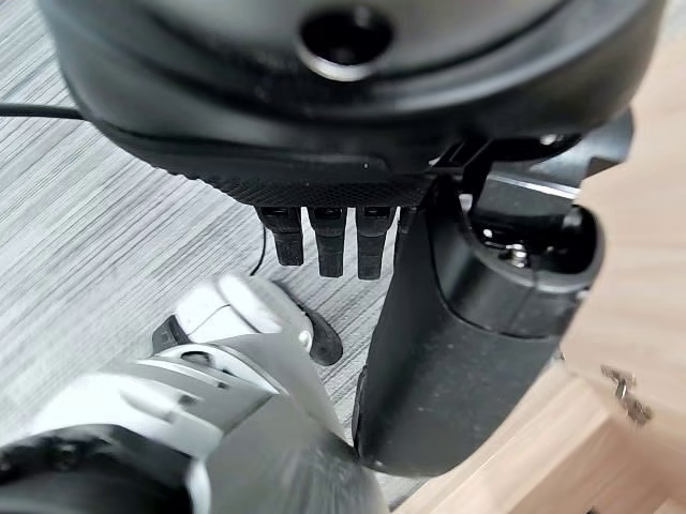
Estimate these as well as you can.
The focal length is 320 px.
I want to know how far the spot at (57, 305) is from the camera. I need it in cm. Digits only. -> 54.1
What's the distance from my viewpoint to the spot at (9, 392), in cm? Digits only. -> 53.8
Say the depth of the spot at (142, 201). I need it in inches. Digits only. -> 21.6
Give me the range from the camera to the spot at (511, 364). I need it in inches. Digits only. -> 2.5
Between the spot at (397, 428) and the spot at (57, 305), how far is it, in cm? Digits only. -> 68.7
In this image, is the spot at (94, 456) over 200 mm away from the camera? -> no
